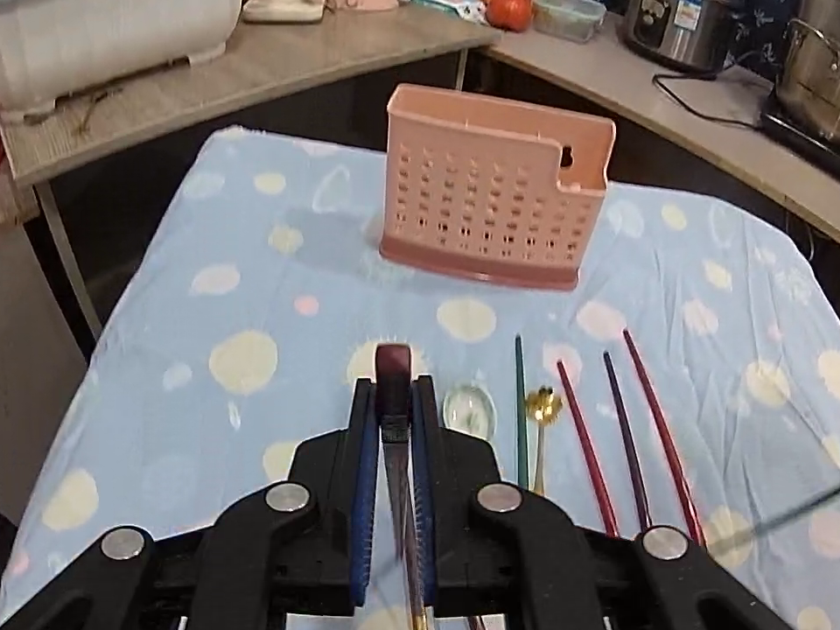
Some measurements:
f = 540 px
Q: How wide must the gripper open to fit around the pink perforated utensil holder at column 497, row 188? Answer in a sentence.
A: Measured across, the pink perforated utensil holder at column 497, row 188 comes to 7.1 inches.
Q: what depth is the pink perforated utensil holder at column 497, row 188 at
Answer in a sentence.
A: The camera is separated from the pink perforated utensil holder at column 497, row 188 by 16.7 inches.
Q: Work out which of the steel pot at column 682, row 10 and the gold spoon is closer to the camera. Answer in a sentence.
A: Between the steel pot at column 682, row 10 and the gold spoon, the lens is nearest to the gold spoon.
